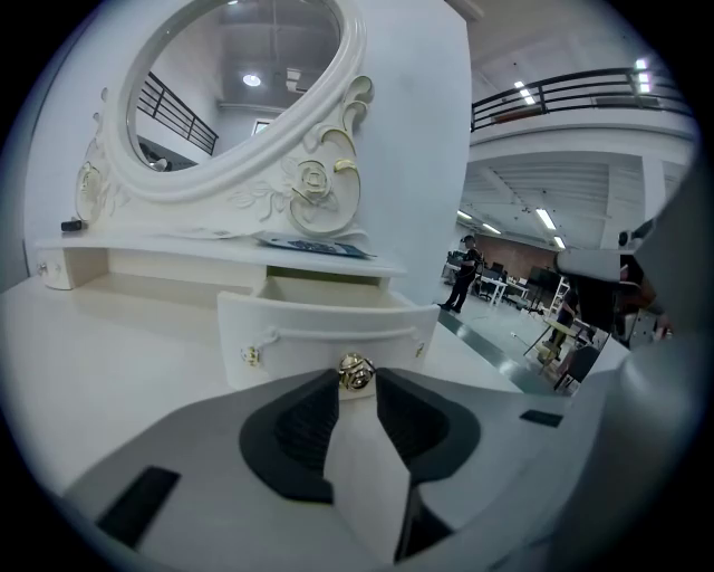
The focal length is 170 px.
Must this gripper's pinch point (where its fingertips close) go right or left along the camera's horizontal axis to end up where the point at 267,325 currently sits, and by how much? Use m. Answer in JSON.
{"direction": "left", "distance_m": 0.064}

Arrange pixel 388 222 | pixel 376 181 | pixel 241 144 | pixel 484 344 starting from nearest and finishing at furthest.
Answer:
pixel 241 144 → pixel 376 181 → pixel 388 222 → pixel 484 344

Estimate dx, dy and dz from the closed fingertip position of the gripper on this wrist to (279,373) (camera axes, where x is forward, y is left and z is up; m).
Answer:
(-0.008, 0.061, -0.009)

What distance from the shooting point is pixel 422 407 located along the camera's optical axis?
0.195 ft

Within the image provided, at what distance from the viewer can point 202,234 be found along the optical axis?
6.70 inches

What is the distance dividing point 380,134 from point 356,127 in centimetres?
5.5

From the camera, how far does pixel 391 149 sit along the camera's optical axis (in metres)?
0.30

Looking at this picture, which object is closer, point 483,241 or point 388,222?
point 388,222

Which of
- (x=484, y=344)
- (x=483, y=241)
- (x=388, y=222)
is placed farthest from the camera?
(x=483, y=241)

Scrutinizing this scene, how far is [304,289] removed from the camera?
0.18 meters

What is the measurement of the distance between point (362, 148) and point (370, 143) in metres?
0.02

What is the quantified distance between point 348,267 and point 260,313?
102 millimetres

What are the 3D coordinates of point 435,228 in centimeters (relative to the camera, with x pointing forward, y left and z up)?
(40.9, -20.8, 14.5)

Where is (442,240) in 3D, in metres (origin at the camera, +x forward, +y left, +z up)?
(0.430, -0.237, 0.118)

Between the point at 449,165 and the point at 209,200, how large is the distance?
0.53 m

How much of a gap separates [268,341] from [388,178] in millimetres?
370

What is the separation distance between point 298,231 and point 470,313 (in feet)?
12.90

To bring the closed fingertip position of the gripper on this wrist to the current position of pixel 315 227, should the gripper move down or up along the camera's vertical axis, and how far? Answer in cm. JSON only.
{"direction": "up", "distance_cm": 14.5}

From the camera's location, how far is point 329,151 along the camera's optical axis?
0.23 metres

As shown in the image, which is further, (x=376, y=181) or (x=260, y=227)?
(x=376, y=181)

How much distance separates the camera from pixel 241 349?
97 millimetres

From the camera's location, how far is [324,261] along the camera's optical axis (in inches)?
6.57

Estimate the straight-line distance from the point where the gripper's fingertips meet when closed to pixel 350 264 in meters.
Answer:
0.10

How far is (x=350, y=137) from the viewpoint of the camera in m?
0.23

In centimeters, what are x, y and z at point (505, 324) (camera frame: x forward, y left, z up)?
(293.4, -328.0, -90.8)

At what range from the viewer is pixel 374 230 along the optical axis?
35.5 cm

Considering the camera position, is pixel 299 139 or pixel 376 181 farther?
pixel 376 181
